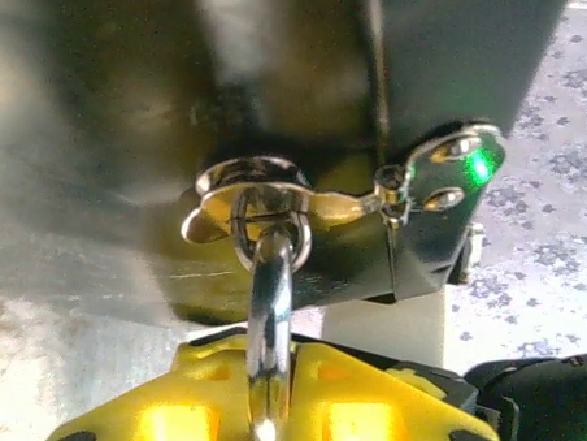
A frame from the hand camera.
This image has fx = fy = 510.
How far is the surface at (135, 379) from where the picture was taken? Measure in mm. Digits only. 306
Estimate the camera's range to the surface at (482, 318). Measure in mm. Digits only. 631
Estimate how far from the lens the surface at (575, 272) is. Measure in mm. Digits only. 620
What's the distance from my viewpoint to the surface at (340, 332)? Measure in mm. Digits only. 179
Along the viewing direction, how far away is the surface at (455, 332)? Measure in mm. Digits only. 633
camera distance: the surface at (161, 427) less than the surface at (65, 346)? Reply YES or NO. YES
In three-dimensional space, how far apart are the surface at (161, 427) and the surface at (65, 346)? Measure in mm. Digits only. 187
